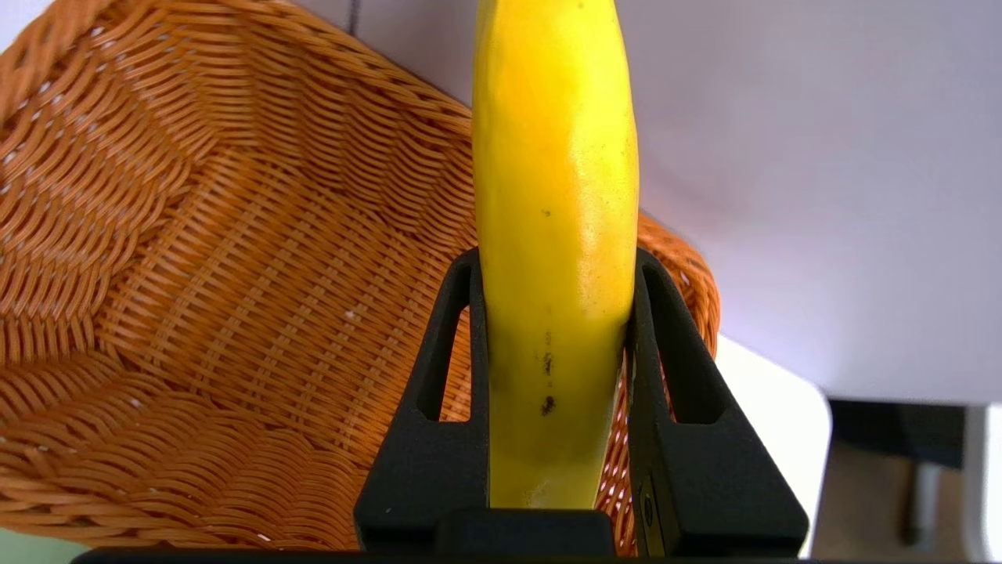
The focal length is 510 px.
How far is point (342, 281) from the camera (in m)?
0.26
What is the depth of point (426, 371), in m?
0.09
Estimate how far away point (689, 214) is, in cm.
24.0
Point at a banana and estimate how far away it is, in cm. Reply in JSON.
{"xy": [554, 128], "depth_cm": 8.6}
